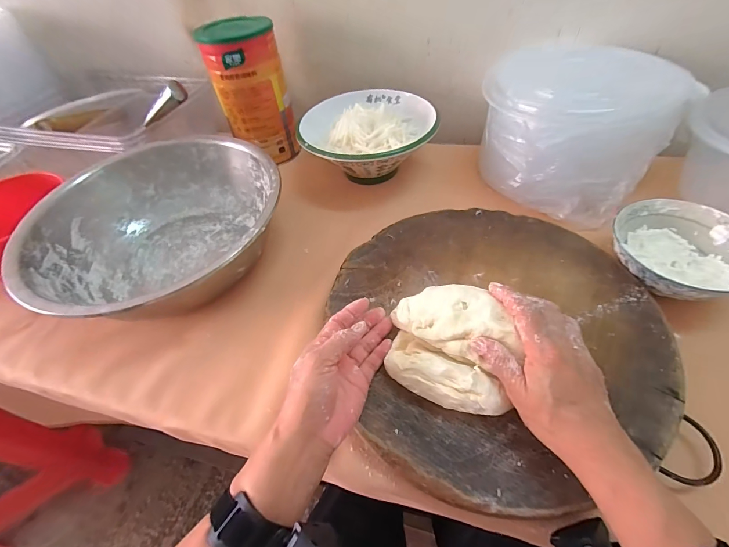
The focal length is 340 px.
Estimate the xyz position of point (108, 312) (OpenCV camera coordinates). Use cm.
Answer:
(-26.5, 4.0, 35.0)

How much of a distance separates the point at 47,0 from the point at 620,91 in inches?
43.59

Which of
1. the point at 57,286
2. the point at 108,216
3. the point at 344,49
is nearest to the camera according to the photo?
the point at 57,286

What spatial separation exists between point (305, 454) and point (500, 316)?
19.8cm

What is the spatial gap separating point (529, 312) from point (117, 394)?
0.460 meters

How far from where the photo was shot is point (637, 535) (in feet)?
0.682

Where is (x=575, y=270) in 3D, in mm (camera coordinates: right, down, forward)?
(251, -4, 401)

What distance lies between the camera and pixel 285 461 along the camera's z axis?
0.262 meters

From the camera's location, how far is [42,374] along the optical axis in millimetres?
425

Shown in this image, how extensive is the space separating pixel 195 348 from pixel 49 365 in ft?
0.617

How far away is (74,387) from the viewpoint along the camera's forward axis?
41.5cm

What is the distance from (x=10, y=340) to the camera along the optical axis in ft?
1.530

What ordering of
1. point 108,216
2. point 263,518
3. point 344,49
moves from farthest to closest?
point 344,49 → point 108,216 → point 263,518

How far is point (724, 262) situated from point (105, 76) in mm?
1166

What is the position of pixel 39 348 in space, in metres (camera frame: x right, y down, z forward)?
(-0.432, 0.099, 0.448)

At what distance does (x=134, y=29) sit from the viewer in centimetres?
70.1

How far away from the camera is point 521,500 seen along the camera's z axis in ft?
0.881

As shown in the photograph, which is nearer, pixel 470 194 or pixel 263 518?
pixel 263 518

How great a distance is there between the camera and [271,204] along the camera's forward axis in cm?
43.8

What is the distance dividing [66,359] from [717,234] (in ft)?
2.661

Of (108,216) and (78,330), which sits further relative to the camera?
(108,216)

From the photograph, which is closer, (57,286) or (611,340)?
(611,340)

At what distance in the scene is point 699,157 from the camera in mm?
495
